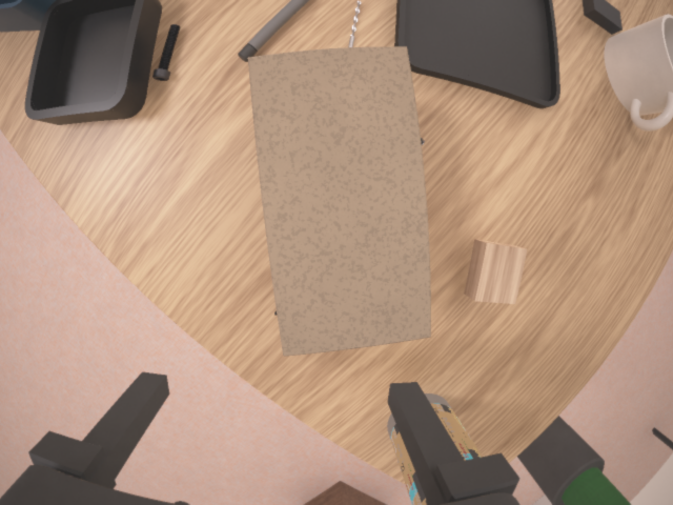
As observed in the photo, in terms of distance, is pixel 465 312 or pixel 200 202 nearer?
pixel 200 202

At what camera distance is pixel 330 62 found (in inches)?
5.11

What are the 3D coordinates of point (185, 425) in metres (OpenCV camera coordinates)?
(-0.653, 0.767, 1.262)

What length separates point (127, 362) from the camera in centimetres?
118.9

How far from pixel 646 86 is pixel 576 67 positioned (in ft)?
0.23

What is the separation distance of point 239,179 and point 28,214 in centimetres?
150.6

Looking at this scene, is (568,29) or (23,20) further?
(568,29)

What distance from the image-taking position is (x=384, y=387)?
25.2cm

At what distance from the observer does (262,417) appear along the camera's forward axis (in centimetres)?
128.1

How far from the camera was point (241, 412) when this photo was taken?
1269 millimetres

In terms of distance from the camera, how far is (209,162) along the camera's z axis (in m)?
0.21

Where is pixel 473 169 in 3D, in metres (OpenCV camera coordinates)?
(0.100, -0.059, 0.229)

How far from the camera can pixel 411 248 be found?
0.15m

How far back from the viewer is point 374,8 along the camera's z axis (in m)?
0.20

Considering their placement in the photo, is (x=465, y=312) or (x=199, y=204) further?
(x=465, y=312)

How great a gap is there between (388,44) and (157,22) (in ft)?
0.56

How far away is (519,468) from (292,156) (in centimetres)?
218.0
